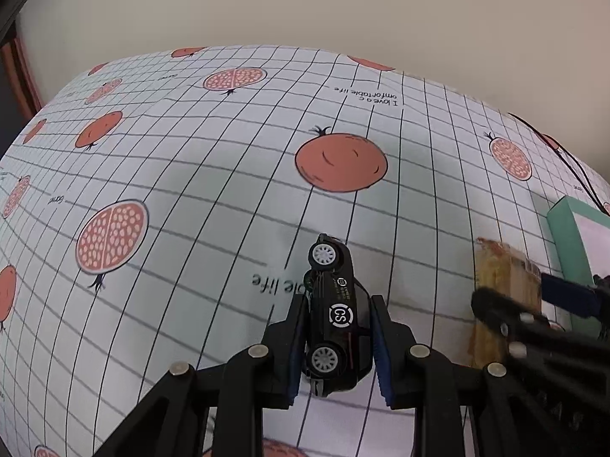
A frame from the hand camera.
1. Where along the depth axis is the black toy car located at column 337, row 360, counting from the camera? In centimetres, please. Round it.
Somewhere near 9 cm.
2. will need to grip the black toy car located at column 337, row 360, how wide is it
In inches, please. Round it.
It measures about 1 in.
